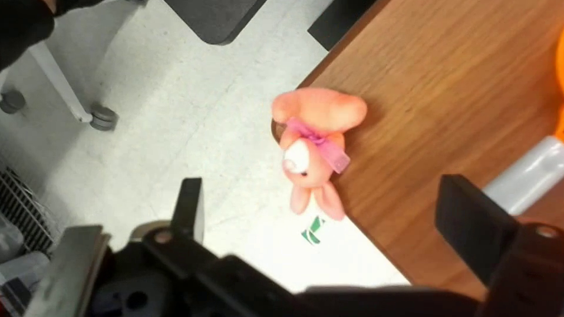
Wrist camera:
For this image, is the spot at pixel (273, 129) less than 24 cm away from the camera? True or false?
false

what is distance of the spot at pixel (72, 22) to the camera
121.5 cm

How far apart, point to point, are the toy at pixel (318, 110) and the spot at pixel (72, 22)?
118.9 cm

